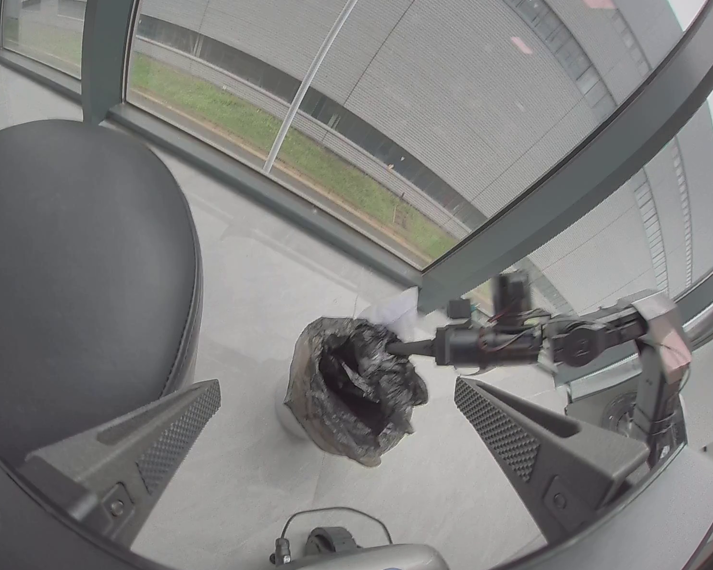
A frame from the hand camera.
Subtracting the depth of the spot at (311,488) from that of the spot at (201,167) gives 6 inches.
The spot at (405,442) and the spot at (248,109) differ in depth, and the closer of them is the spot at (248,109).
The vector from the spot at (370,163) to the spot at (311,488) has a length of 34 inches.
